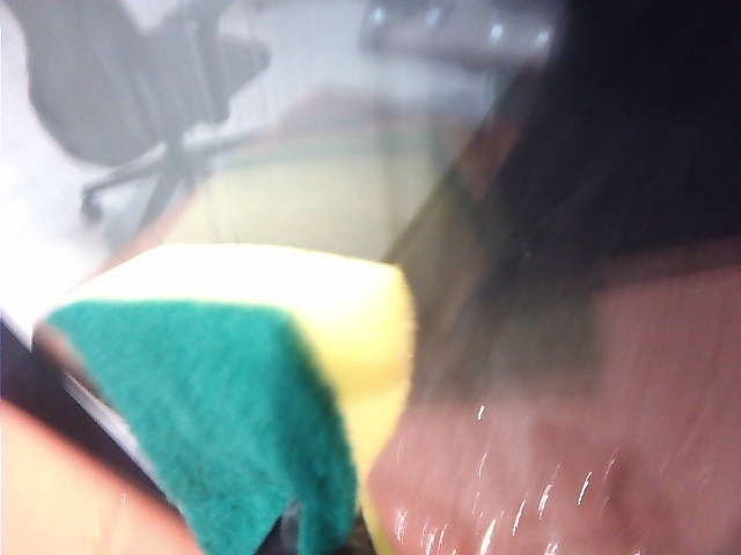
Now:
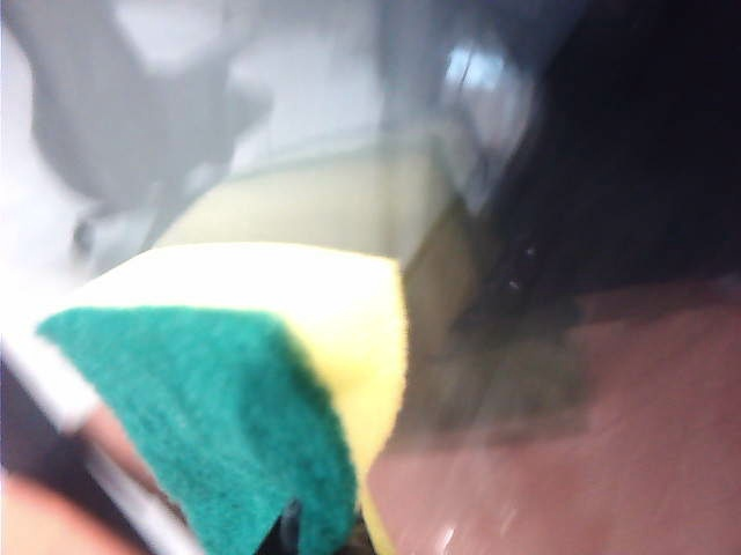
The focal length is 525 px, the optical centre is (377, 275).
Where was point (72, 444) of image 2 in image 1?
[25, 356]
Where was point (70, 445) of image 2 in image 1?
[23, 357]
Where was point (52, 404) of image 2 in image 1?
[8, 318]
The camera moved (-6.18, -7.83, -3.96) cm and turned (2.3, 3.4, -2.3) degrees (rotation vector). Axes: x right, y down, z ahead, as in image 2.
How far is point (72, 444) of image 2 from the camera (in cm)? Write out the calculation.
In image 1: (25, 356)
Lens distortion: small
Corrected for the turn = (25, 356) rotated by (-2.3, -3.4, 2.3) degrees = (-28, 366)
Disparity in x = -28 - 72 = -100 px
Pixels from centre = -28 - 377 = -405 px
Depth = (focal length · move right - pixels from centre · move ahead) / disparity = (525 · (-6.18) - (-405) · (-3.96)) / (-100) = (-3244.5 - 1603.8) / (-100) = -4848.3 / (-100) = 48.5 cm
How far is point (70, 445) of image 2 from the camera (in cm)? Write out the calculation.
In image 1: (23, 357)
Lens distortion: small
Corrected for the turn = (23, 357) rotated by (-2.3, -3.4, 2.3) degrees = (-31, 367)
Disparity in x = -31 - 70 = -101 px
Pixels from centre = -31 - 377 = -408 px
Depth = (focal length · move right - pixels from centre · move ahead) / disparity = (525 · (-6.18) - (-408) · (-3.96)) / (-101) = (-3244.5 - 1615.68) / (-101) = -4860.18 / (-101) = 48.1 cm
